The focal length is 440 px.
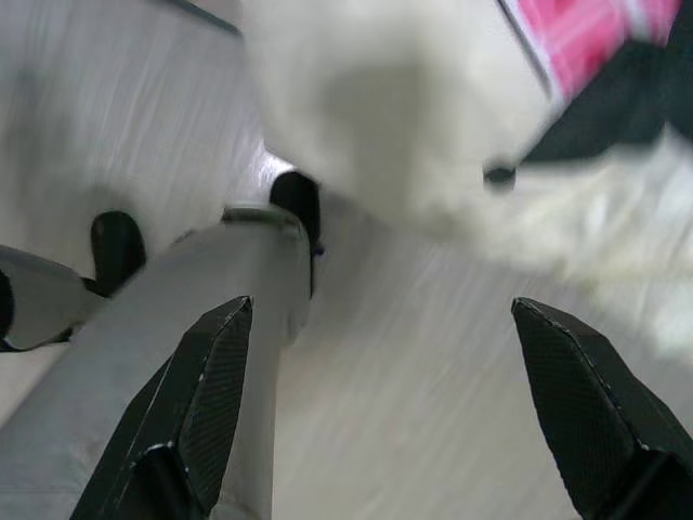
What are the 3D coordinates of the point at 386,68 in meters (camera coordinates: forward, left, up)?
(0.182, -0.017, 0.077)

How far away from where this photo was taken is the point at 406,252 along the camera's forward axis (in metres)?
0.669

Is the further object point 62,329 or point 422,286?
point 422,286

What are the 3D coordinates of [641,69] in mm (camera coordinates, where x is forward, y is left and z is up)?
(171, -116, 72)

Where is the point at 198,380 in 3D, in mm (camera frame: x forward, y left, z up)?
(77, 26, -22)

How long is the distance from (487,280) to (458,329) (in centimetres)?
9.4

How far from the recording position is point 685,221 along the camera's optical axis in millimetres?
198

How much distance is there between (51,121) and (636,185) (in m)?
0.703

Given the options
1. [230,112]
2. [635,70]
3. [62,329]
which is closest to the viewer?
[635,70]

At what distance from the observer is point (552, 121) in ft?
0.592

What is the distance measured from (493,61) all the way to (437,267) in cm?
52.1

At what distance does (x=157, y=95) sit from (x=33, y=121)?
18.2cm

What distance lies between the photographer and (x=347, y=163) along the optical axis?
217 mm

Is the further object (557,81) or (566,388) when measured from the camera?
(557,81)

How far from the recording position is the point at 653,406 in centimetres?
7.2

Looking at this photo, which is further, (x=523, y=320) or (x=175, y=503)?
(x=523, y=320)

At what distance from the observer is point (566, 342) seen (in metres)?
0.088

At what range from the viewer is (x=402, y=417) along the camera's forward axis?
2.495 feet

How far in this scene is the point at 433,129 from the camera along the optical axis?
0.634 feet

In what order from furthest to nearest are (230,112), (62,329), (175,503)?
(230,112)
(62,329)
(175,503)

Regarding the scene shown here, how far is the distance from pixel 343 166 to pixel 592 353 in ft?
0.516

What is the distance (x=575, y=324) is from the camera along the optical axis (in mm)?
94

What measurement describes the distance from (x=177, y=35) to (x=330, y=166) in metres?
0.494
